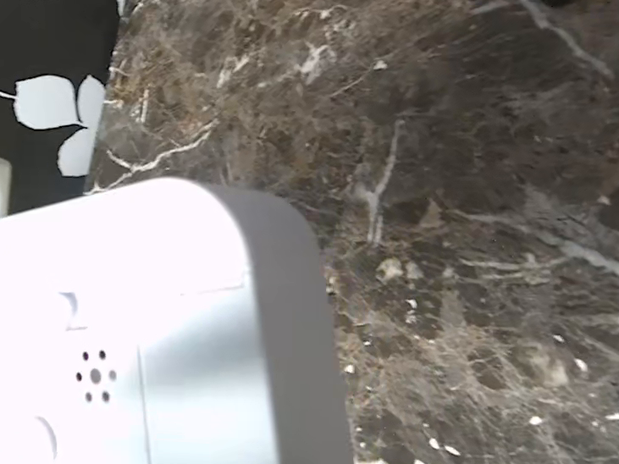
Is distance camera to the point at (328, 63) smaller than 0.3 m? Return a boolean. false
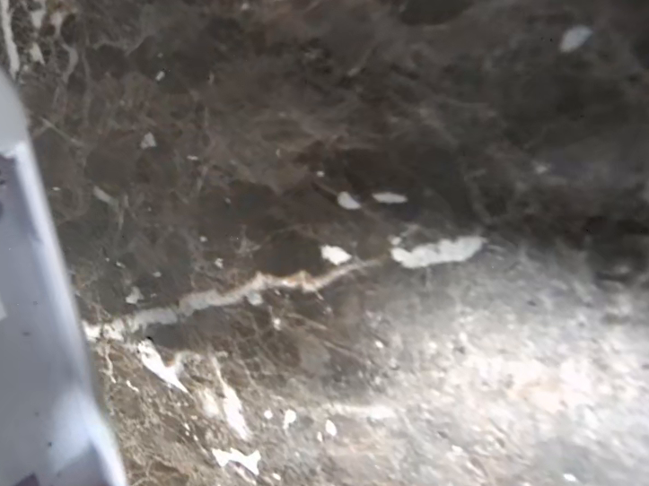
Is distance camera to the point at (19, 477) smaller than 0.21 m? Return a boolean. true
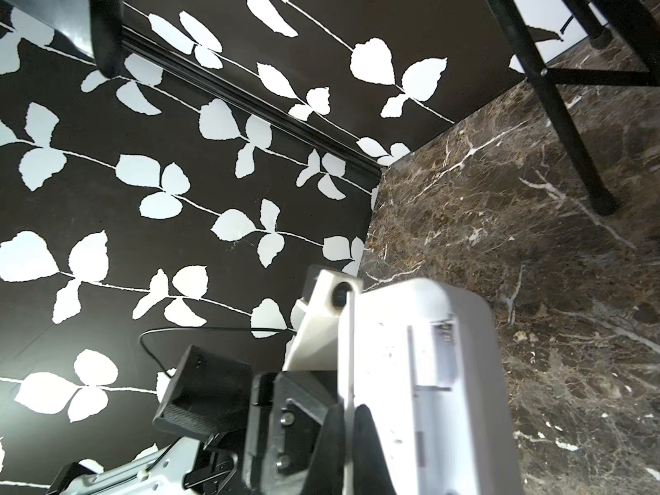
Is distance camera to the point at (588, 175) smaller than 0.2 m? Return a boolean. false
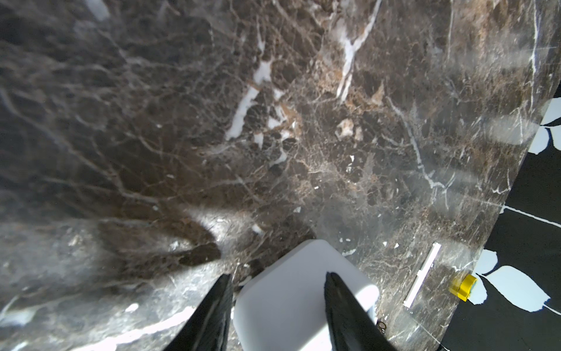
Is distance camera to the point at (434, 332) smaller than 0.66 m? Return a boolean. true
